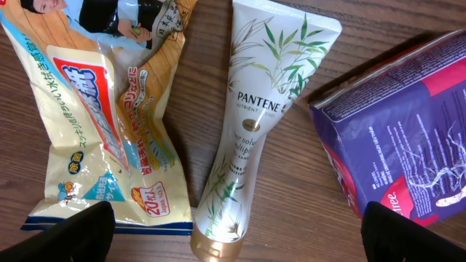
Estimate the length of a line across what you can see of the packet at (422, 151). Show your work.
Physical size ≈ 12.4 cm
Opposite edges: (384, 66), (450, 214)
Size in the image = √((450 − 384)² + (214 − 66)²) = 162 px
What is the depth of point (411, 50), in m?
0.174
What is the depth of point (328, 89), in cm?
20.3
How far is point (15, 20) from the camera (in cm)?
14.2
